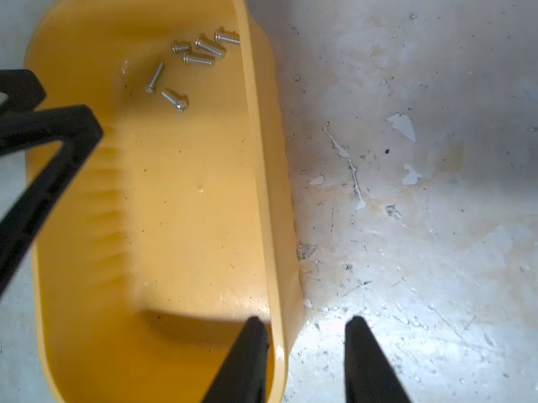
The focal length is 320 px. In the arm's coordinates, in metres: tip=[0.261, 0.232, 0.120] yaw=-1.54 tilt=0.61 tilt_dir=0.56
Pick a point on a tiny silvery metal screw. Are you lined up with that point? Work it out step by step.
Tiny silvery metal screw: pixel (179, 101)
Where the gripper would land if lowered vertically: (353, 252)
Error right in the image ≈ -0.128 m
Error up in the image ≈ 0.097 m
Image right, in the arm's axes = (cos(yaw), sin(yaw)) = (cos(-1.54), sin(-1.54)) = (0.031, -1.000)
Image up, in the arm's axes = (-sin(yaw), cos(yaw)) = (1.000, 0.031)
Move = error right · image right + error up · image up = -0.128 · (0.031, -1.000) + 0.097 · (1.000, 0.031) = (0.093, 0.131) m
Target = tip + move = (0.261, 0.232) + (0.093, 0.131) = (0.354, 0.363) m
Length of the move = √(0.093² + 0.131²) = 0.161 m
Lined up (within 0.02 m)? 0.161 ≥ 0.02, so no
